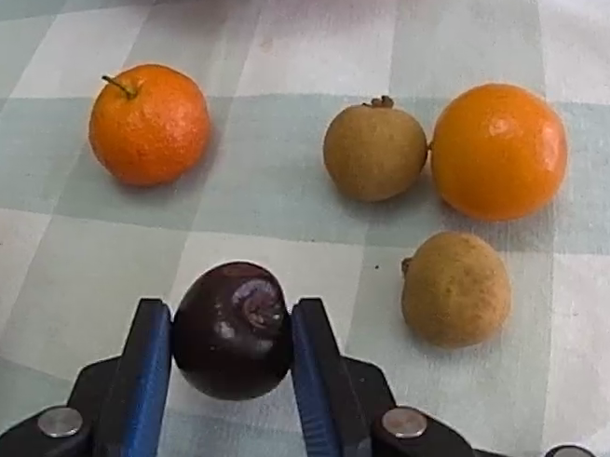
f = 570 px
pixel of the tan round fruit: (454, 288)
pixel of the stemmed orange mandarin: (149, 124)
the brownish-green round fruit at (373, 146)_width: 2.9 centimeters
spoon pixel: Not visible
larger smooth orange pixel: (497, 152)
